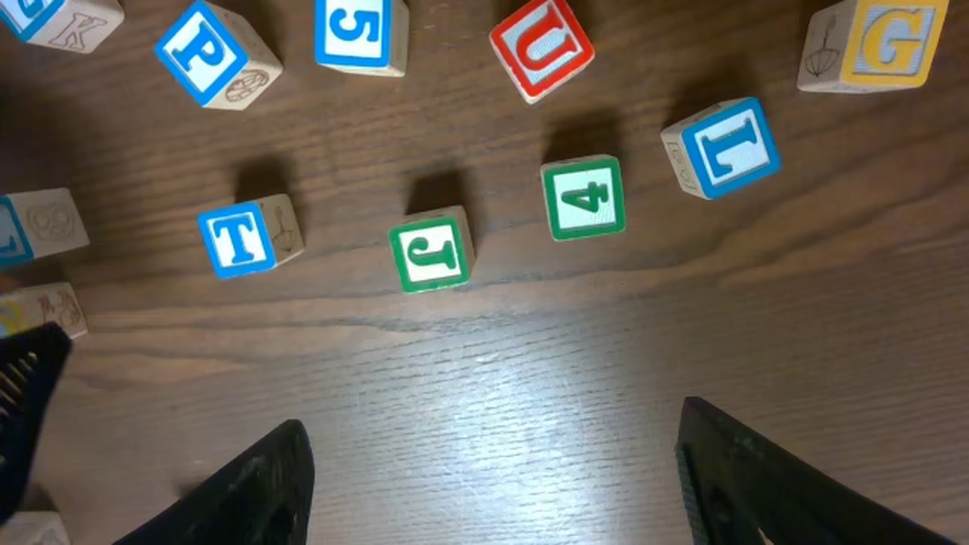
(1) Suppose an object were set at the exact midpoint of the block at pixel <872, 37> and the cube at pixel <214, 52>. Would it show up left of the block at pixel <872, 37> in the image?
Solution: yes
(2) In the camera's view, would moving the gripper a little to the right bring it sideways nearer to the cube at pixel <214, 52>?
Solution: no
